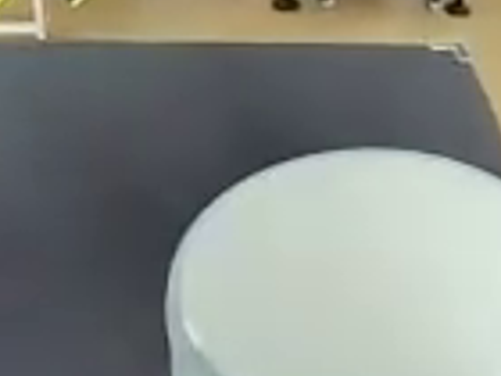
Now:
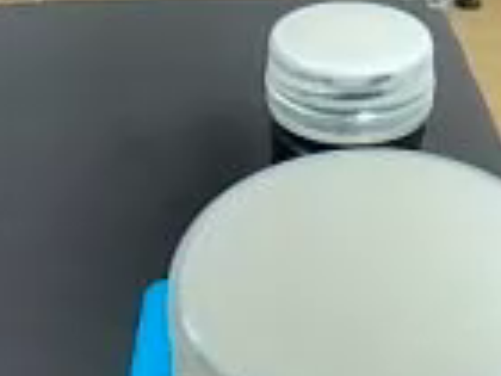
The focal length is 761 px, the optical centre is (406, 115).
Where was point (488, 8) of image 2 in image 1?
[477, 16]
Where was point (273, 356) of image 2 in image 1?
on the gripper
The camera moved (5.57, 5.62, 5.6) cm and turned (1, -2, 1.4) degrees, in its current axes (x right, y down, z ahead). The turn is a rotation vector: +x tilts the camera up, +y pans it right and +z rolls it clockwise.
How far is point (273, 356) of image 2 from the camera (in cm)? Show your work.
In image 1: it moves with the camera, so can't triangulate
Depth by eye ≈ 6.7 cm
